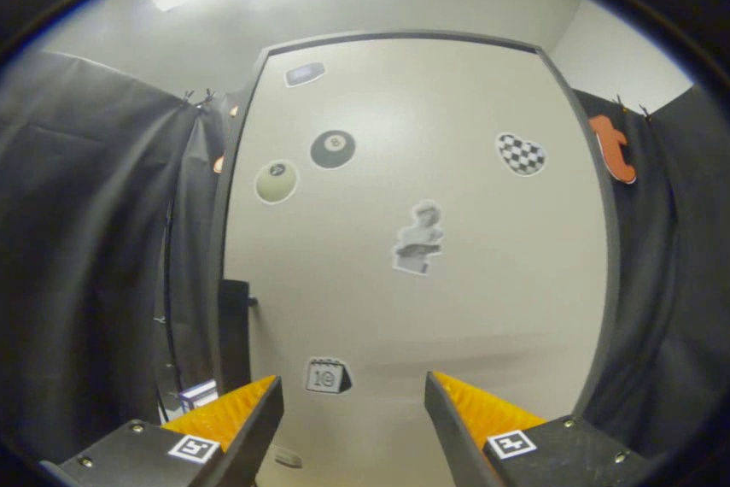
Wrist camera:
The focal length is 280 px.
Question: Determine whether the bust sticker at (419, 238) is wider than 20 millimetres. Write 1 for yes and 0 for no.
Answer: 1

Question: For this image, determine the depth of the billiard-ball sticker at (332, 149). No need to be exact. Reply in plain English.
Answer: From the viewpoint of this photo, the billiard-ball sticker at (332, 149) is 24 centimetres away.

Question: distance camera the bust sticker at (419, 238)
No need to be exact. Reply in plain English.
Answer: The distance from the camera to the bust sticker at (419, 238) is 22 centimetres.

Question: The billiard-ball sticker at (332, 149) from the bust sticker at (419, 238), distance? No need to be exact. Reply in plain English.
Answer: The distance separating the billiard-ball sticker at (332, 149) and the bust sticker at (419, 238) is roughly 13 centimetres.

